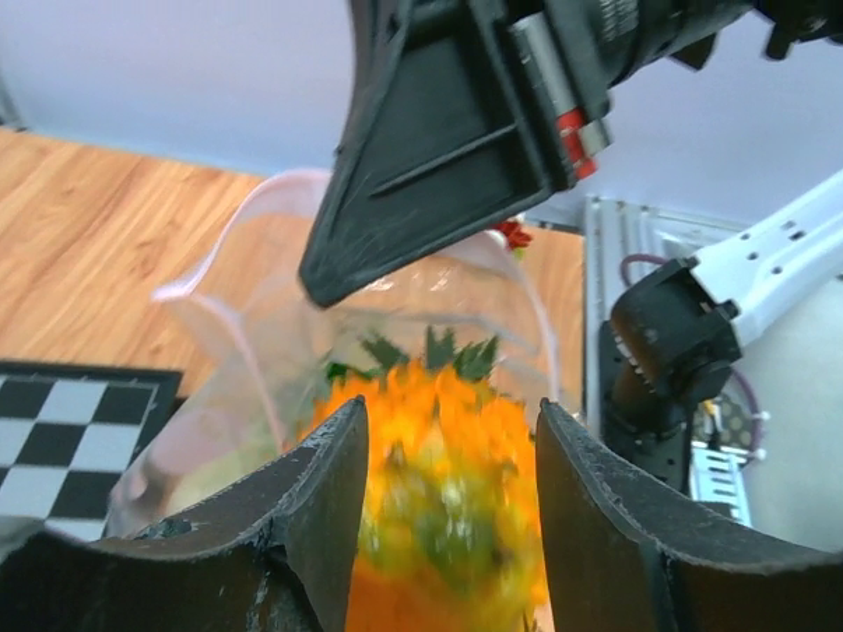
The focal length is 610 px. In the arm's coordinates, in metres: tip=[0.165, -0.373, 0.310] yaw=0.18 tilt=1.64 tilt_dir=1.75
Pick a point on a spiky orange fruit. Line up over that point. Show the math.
Spiky orange fruit: pixel (449, 572)
Spot straight below the gripper: (447, 458)
Offset right in the picture ≈ 0.001 m
Offset up in the picture ≈ -0.029 m
Picture right, in the arm's axes = (cos(yaw), sin(yaw)) = (cos(0.18), sin(0.18)) = (0.984, 0.179)
Picture up, in the arm's axes = (-sin(yaw), cos(yaw)) = (-0.179, 0.984)
Move = offset right × picture right + offset up × picture up = 0.001 × (0.984, 0.179) + (-0.029) × (-0.179, 0.984) = (0.006, -0.028) m
New position = tip + move = (0.165, -0.373) + (0.006, -0.028) = (0.171, -0.401) m
Distance to move = √(0.006² + (-0.028)²) = 0.029 m
Already lined up (within 0.02 m)? 0.029 ≥ 0.02, so no
